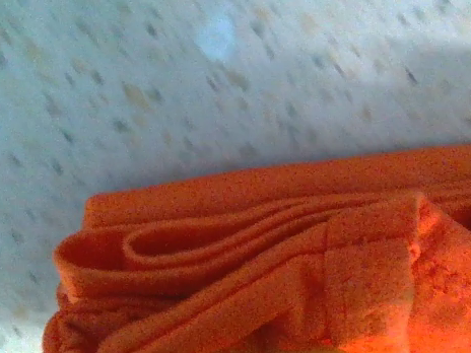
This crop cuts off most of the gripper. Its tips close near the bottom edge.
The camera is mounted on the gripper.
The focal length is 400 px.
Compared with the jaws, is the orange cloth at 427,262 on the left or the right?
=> Right
